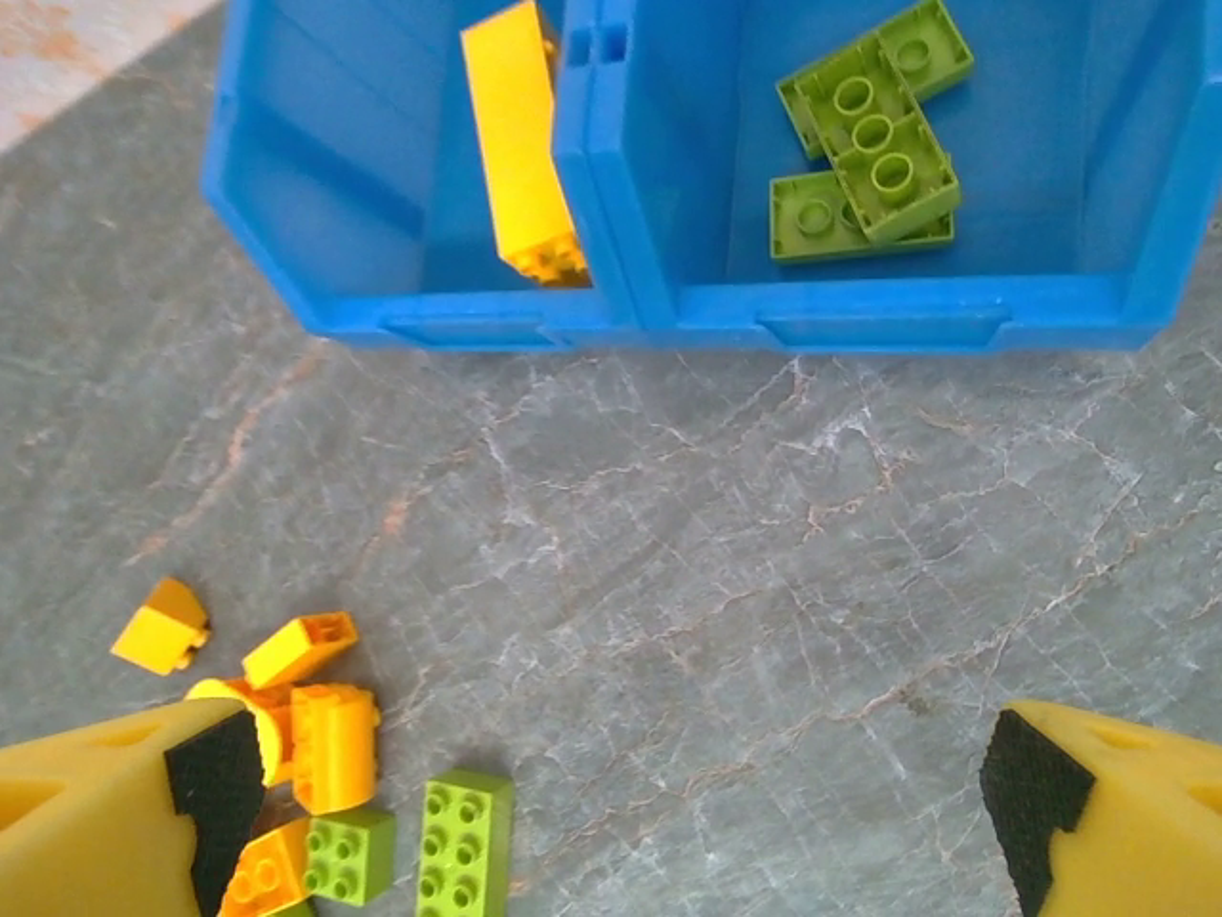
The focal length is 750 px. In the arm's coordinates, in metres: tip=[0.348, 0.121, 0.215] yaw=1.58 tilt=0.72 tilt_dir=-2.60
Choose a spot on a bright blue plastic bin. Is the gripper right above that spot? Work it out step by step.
Bright blue plastic bin: pixel (802, 316)
Going straight down, the gripper lands at: (838, 621)
Offset right in the image ≈ 0.001 m
Offset up in the image ≈ 0.099 m
Image right, in the arm's axes = (cos(yaw), sin(yaw)) = (cos(1.58), sin(1.58)) = (-0.009, 1.000)
Image up, in the arm's axes = (-sin(yaw), cos(yaw)) = (-1.000, -0.009)
Move = offset right · image right + offset up · image up = 0.001 · (-0.009, 1.000) + 0.099 · (-1.000, -0.009) = (-0.099, 0.000) m
Target = tip + move = (0.348, 0.121) + (-0.099, 0.000) = (0.249, 0.121) m
Distance to move = √((-0.099)² + 0.000²) = 0.099 m
Lined up (within 0.02 m)? 0.099 ≥ 0.02, so no
